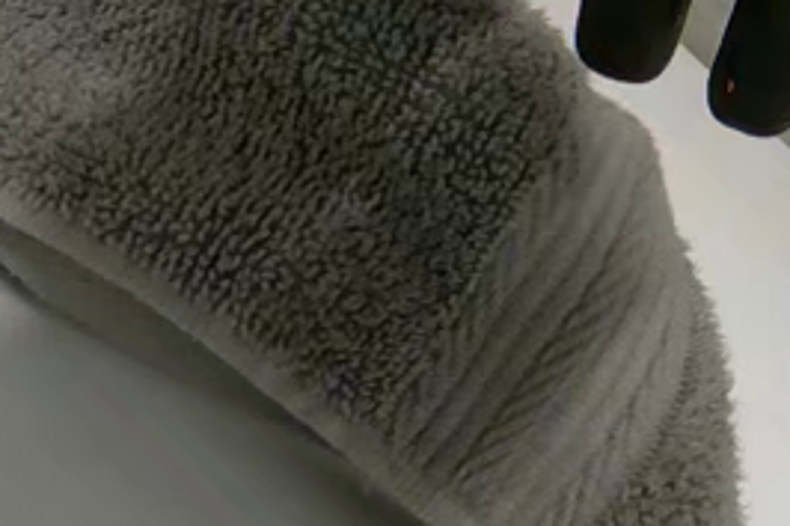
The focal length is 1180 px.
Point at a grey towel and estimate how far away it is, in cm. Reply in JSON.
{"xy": [357, 176], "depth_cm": 20.1}
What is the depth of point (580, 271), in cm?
19.7
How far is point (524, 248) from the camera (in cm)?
19.7
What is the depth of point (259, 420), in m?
0.227
